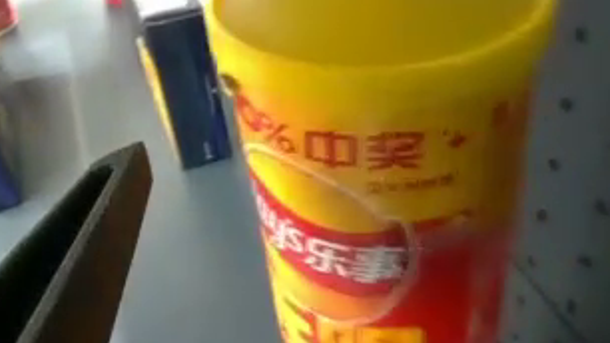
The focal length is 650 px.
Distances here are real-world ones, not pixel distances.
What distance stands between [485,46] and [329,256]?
57 mm

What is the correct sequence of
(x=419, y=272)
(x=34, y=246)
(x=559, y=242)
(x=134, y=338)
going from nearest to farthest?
1. (x=34, y=246)
2. (x=419, y=272)
3. (x=559, y=242)
4. (x=134, y=338)

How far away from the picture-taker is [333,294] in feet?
0.49

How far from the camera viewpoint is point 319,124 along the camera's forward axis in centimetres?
12.0

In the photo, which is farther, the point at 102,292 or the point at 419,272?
the point at 419,272

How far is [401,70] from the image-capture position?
0.11 m

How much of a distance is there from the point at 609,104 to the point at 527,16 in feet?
0.27

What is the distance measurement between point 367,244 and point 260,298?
0.698 feet

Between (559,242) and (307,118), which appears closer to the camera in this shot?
(307,118)

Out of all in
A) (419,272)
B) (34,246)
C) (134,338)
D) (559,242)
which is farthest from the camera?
(134,338)

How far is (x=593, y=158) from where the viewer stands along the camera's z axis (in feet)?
0.64

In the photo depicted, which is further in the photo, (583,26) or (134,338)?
(134,338)

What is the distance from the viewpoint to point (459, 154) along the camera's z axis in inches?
4.83

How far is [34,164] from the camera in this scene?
43.5cm

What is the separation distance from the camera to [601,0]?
0.18m

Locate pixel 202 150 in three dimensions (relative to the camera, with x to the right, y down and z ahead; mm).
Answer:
(-63, -13, 414)

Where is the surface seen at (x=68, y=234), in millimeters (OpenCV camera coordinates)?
(-35, 10, 102)

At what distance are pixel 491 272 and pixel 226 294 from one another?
0.698 feet

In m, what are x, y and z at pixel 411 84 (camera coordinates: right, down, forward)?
(0.018, -0.015, 0.111)

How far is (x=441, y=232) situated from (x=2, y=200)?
1.102 ft

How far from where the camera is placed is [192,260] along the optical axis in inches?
14.29

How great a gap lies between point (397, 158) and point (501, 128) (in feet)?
0.07

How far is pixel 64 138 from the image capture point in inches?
17.85
